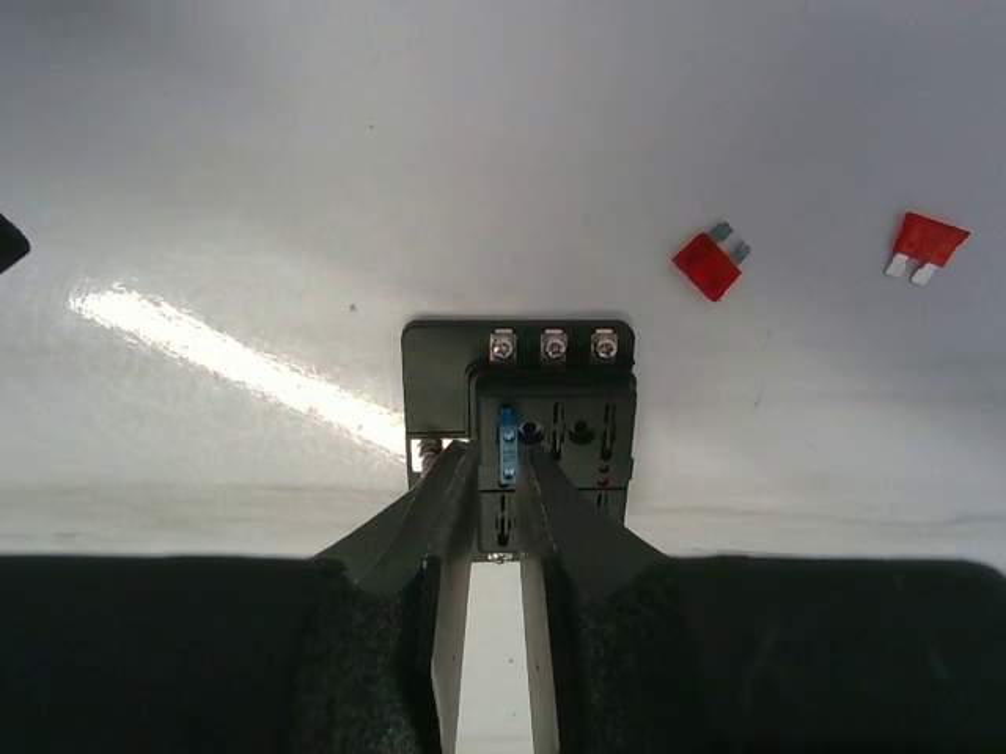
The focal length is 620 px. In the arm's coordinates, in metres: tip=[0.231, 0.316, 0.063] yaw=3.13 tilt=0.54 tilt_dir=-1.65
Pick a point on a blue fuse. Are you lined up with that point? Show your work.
Blue fuse: at (508, 423)
Spot straight below the gripper: (484, 408)
Error right in the image ~ 0.007 m
Error up in the image ~ -0.004 m
Image right, in the arm's axes = (cos(yaw), sin(yaw)) = (cos(3.13), sin(3.13)) = (-1.000, 0.012)
Image up, in the arm's axes = (-sin(yaw), cos(yaw)) = (-0.012, -1.000)
Move = error right * image right + error up * image up = 0.007 * (-1.000, 0.012) + (-0.004) * (-0.012, -1.000) = (-0.007, 0.004) m
Target = tip + move = (0.231, 0.316) + (-0.007, 0.004) = (0.224, 0.320) m
Length of the move = sqrt((-0.007)**2 + 0.004**2) = 0.008 m
Lined up (within 0.02 m)? 0.008 < 0.02, so yes
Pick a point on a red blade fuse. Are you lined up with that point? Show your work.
Red blade fuse: at (928, 242)
Spot straight below the gripper: (484, 408)
Error right in the image ~ 0.136 m
Error up in the image ~ 0.044 m
Image right, in the arm's axes = (cos(yaw), sin(yaw)) = (cos(3.13), sin(3.13)) = (-1.000, 0.012)
Image up, in the arm's axes = (-sin(yaw), cos(yaw)) = (-0.012, -1.000)
Move = error right * image right + error up * image up = 0.136 * (-1.000, 0.012) + 0.044 * (-0.012, -1.000) = (-0.137, -0.042) m
Target = tip + move = (0.231, 0.316) + (-0.137, -0.042) = (0.094, 0.274) m
Length of the move = sqrt((-0.137)**2 + (-0.042)**2) = 0.143 m
Lined up (within 0.02 m)? 0.143 >= 0.02, so no
